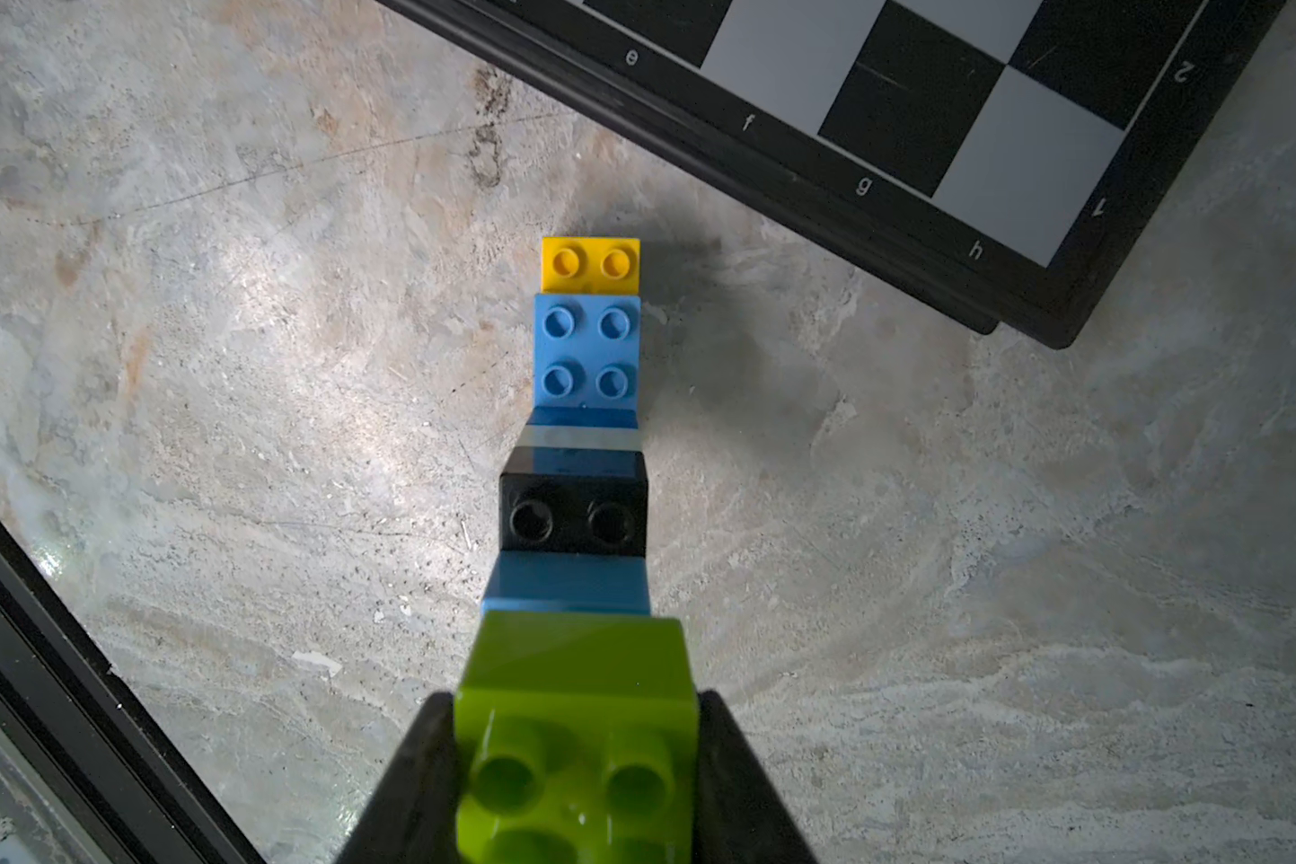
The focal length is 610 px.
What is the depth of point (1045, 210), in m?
0.199
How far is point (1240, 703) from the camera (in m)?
0.258
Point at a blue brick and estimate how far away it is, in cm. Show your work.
Position in the image: (586, 326)
Opposite edges: (534, 353), (639, 353)
Size in pixels = 639 − 534 = 105 px
Real size ≈ 2.9 cm
Depth = focal length × real size / size in pixels = 610 × 2.9 / 105 = 16.8 cm
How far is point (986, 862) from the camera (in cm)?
28.0
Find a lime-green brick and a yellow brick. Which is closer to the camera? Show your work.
Lime-green brick: pixel (575, 711), depth ≈ 8.1 cm
Yellow brick: pixel (586, 266), depth ≈ 18.1 cm
Comparison: 8.1 < 18.1
Answer: lime-green brick
